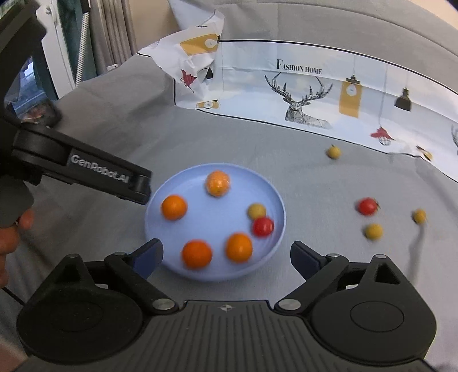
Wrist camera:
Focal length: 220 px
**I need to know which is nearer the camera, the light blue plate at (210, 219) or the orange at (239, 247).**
In this photo, of the light blue plate at (210, 219) and the orange at (239, 247), the one closer to the camera is the orange.

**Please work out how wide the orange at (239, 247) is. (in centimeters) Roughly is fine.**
The width of the orange at (239, 247) is 3 cm.

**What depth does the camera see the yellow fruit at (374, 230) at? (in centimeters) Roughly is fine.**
Looking through the camera, the yellow fruit at (374, 230) is about 26 cm away.

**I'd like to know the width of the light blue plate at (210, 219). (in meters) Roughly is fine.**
Measured across, the light blue plate at (210, 219) comes to 0.19 m.

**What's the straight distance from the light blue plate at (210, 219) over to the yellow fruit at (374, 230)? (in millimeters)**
Taking depth into account, the light blue plate at (210, 219) and the yellow fruit at (374, 230) are 249 mm apart.

